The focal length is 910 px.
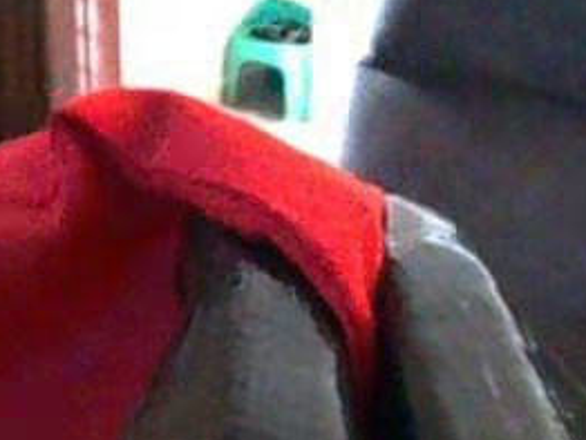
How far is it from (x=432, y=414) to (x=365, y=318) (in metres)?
0.010

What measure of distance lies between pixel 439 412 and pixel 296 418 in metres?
0.010

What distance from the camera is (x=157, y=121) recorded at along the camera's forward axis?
0.088 m

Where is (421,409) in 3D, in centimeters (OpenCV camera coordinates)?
(0.8, 1.3, 6.2)

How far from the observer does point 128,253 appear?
0.093 metres

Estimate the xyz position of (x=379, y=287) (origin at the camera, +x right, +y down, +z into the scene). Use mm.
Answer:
(7, 5, 73)

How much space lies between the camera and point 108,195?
92mm

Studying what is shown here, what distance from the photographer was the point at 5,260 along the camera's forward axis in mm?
94

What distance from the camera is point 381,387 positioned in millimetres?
67

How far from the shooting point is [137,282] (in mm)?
94

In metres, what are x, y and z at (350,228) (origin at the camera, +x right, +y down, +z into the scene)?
(0.005, 0.001, 0.077)

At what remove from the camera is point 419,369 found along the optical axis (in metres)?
0.064

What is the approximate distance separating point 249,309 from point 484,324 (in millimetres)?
18

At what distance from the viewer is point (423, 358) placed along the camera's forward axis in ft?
0.212

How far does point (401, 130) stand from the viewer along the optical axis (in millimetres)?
795
